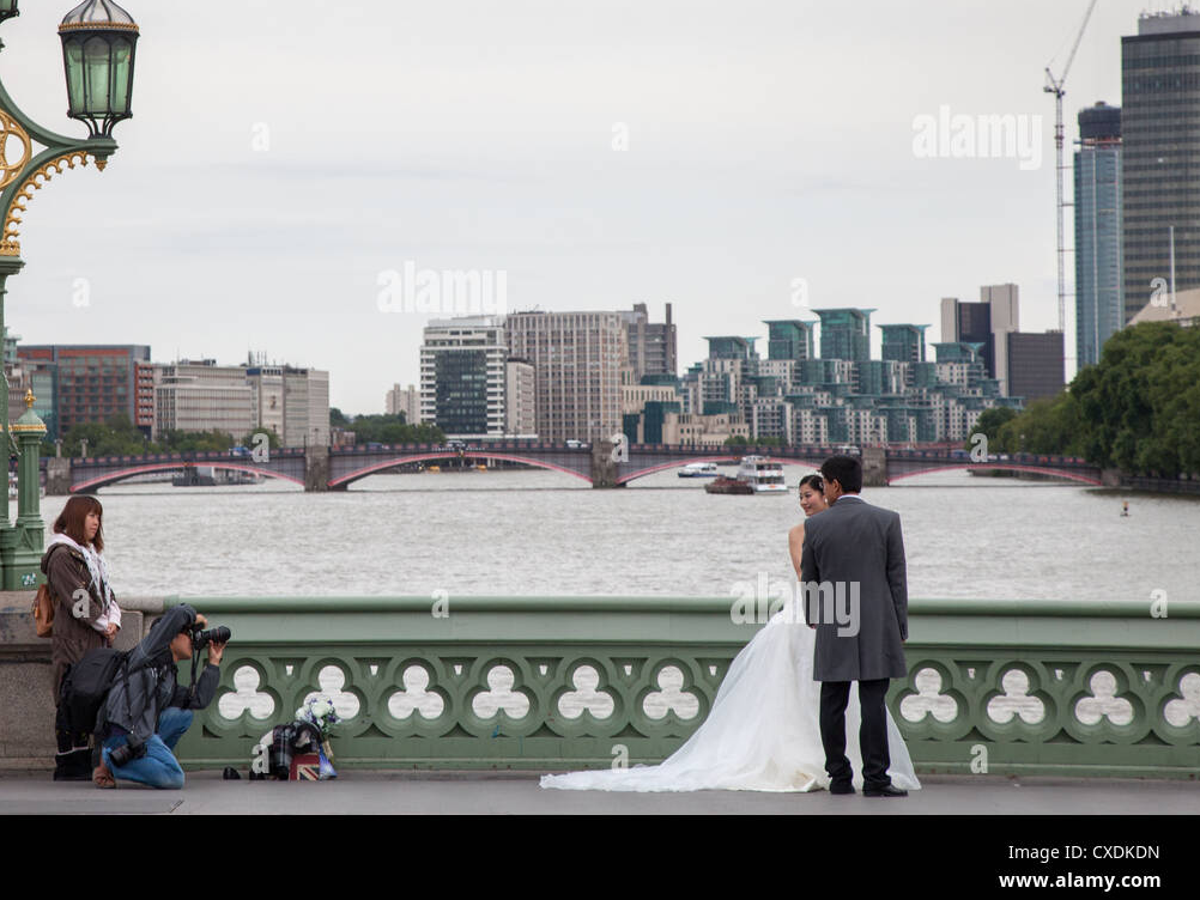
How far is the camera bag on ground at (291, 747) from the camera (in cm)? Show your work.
Edge pixels: (287, 722), (287, 779)
Real size ≈ 27.5 cm
Size in the image = 779 − 722 = 57 px
Focal length ≈ 1790 px
Distance = focal length × real size / size in the image = 1790 × 27.5 / 57 = 863.6 cm
